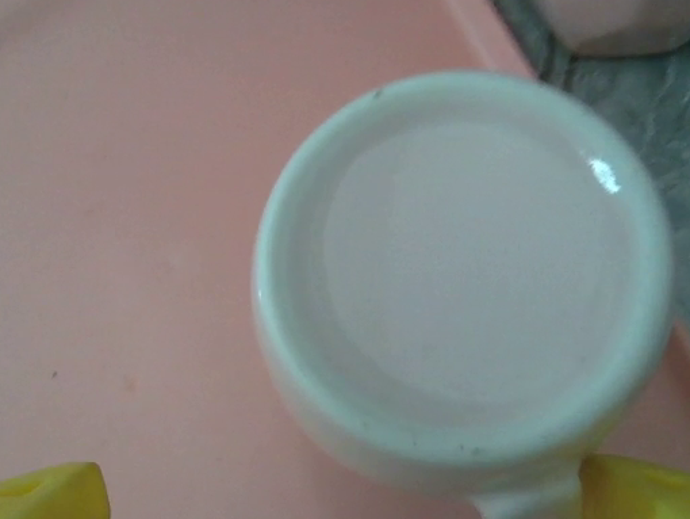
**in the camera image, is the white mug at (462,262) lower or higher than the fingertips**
Higher.

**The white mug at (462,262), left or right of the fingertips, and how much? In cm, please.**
Right: 1.5 centimeters.

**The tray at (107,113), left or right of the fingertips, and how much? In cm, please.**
Left: 8.9 centimeters.

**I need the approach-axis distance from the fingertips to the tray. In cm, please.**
About 14.2 centimeters.

